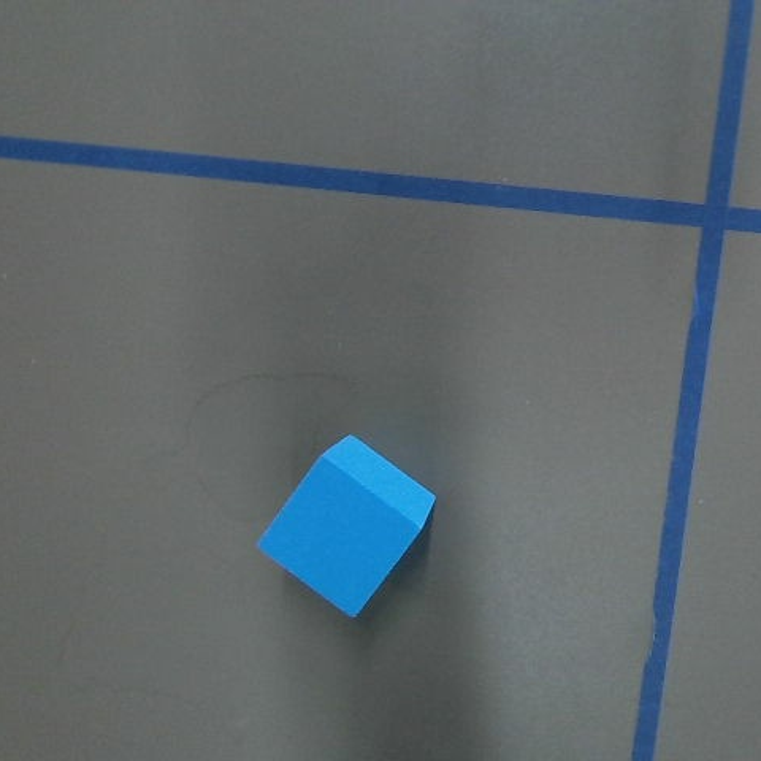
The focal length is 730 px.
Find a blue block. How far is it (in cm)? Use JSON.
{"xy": [354, 516], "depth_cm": 29.3}
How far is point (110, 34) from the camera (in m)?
0.336
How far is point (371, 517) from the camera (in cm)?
29.3
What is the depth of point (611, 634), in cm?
35.0
